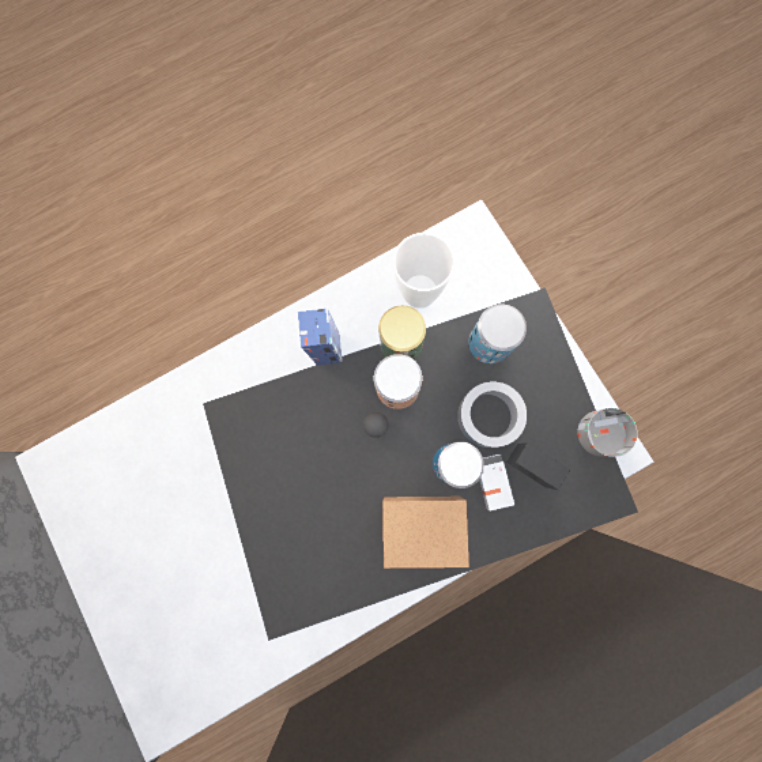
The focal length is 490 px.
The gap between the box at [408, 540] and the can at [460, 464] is 2 cm.
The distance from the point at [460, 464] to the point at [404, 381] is 15 cm.
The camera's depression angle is 81 deg.
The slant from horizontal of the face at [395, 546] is 0 deg.
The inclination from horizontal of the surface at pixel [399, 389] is 0 deg.
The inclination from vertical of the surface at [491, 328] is 90 deg.
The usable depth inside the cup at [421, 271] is 13 cm.
